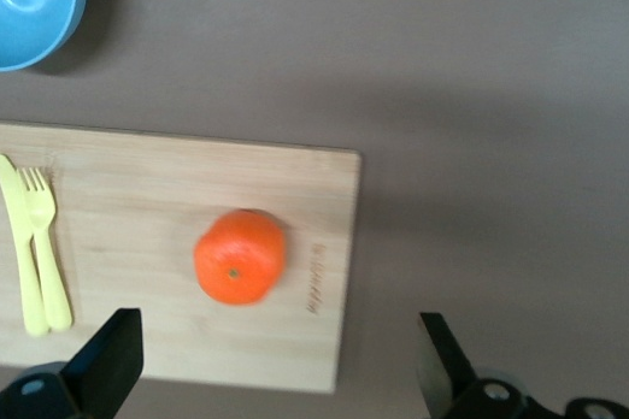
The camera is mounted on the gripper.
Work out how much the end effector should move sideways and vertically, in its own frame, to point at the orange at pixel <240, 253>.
4.3 centimeters left / 2.4 centimeters down.
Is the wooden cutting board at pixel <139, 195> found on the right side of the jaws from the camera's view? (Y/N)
N.
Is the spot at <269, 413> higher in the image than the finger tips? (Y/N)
N.
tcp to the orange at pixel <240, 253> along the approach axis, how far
Roughly 18.9 centimeters.
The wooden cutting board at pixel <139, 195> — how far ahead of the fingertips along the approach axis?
Roughly 23.8 centimeters.
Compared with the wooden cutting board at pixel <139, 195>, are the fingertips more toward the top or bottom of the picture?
Bottom.
